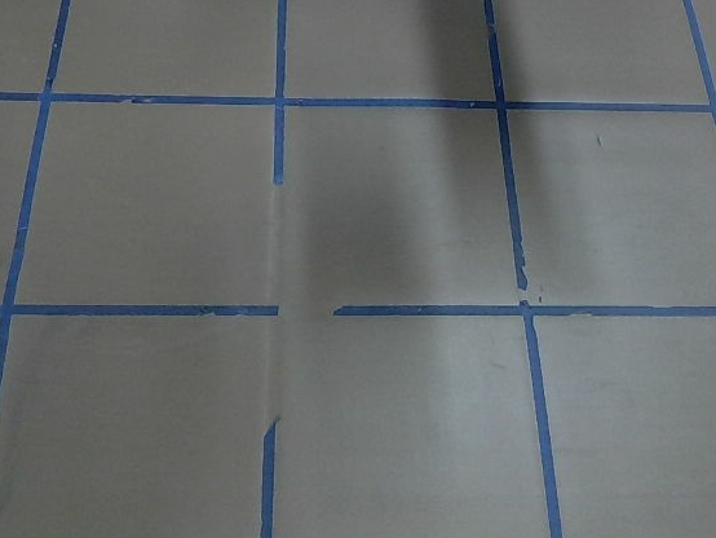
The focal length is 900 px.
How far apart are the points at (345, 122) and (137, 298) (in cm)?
28.2
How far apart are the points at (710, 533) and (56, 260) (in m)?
0.64
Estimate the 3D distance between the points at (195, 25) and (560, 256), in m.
0.48
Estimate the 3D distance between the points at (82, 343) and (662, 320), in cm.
55.0
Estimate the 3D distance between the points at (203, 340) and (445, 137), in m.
0.33
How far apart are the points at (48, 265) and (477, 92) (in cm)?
48.2
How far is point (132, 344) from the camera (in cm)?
82.9
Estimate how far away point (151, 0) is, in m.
1.03
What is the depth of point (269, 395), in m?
0.81
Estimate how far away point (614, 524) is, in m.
0.77
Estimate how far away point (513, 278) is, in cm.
87.9
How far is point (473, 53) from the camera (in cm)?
101.3
